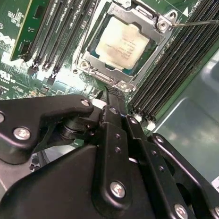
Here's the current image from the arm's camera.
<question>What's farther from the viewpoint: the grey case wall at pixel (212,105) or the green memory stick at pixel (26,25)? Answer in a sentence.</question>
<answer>In terms of distance to the camera, between the grey case wall at pixel (212,105) and the green memory stick at pixel (26,25) the larger belongs to the grey case wall.</answer>
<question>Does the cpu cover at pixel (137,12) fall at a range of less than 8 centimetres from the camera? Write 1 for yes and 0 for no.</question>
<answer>0</answer>
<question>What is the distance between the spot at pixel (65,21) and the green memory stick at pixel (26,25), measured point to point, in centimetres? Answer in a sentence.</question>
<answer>A string stretched from the spot at pixel (65,21) to the green memory stick at pixel (26,25) would measure 4.0 centimetres.</answer>
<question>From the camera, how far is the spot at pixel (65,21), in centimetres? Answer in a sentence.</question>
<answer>The spot at pixel (65,21) appears at a camera distance of 17.2 centimetres.</answer>
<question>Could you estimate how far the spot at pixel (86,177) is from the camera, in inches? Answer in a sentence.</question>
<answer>Relative to the camera, the spot at pixel (86,177) sits at a depth of 2.7 inches.</answer>
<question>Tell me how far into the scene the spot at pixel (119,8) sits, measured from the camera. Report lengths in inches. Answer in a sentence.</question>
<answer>Seen from the camera, the spot at pixel (119,8) lies at a depth of 6.6 inches.</answer>
